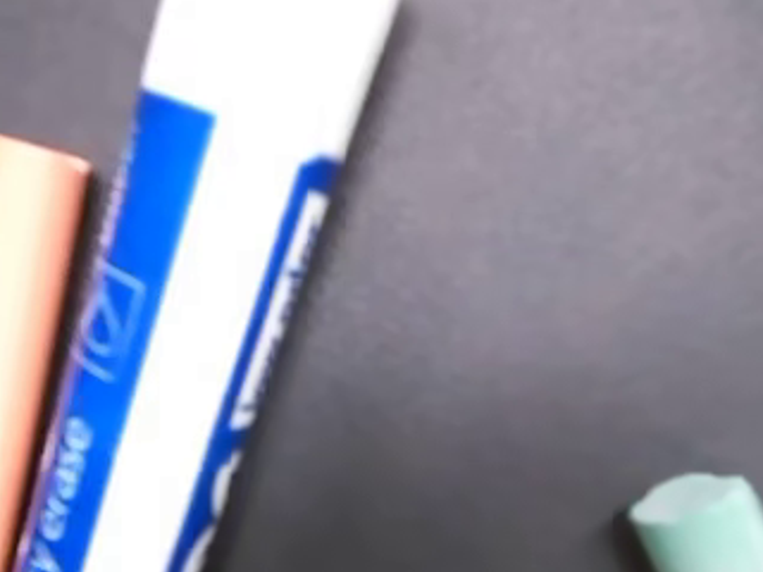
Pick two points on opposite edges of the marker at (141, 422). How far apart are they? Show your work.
Real size: about 1.6 cm
Edge pixels: (61, 402), (241, 447)
Size in pixels = sqrt((241 - 61)^2 + (447 - 402)^2) = 186 px
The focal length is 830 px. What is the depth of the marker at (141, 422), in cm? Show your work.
Depth = focal length * real size / size in pixels = 830 * 1.6 / 186 = 7.1 cm
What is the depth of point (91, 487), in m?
0.07
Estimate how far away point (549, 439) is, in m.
0.08
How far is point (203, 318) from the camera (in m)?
0.07
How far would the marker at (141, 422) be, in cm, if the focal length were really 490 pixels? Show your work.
Depth = focal length * real size / size in pixels = 490 * 1.6 / 186 = 4.2 cm
